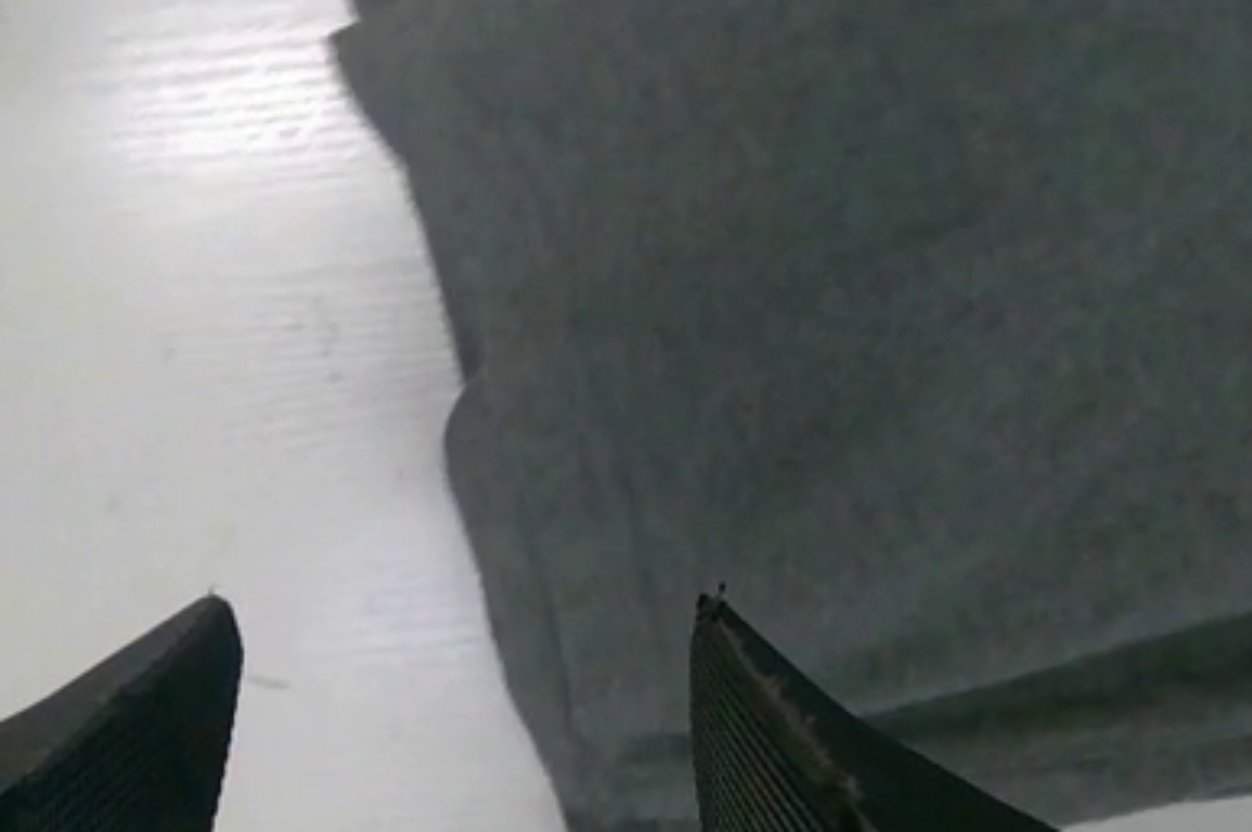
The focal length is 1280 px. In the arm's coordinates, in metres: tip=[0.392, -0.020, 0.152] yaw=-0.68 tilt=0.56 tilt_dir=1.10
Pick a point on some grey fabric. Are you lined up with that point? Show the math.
Grey fabric: at (980, 196)
Spot straight below the gripper: (560, 353)
Offset right in the picture ≈ 0.081 m
Offset up in the picture ≈ 0.036 m
Picture right, in the arm's axes = (cos(yaw), sin(yaw)) = (cos(-0.68), sin(-0.68)) = (0.778, -0.629)
Picture up, in the arm's axes = (-sin(yaw), cos(yaw)) = (0.629, 0.778)
Move = offset right · picture right + offset up · picture up = 0.081 · (0.778, -0.629) + 0.036 · (0.629, 0.778) = (0.086, -0.023) m
Target = tip + move = (0.392, -0.020) + (0.086, -0.023) = (0.478, -0.043) m
Length of the move = √(0.086² + (-0.023)²) = 0.089 m
Lined up (within 0.02 m)? 0.089 ≥ 0.02, so no
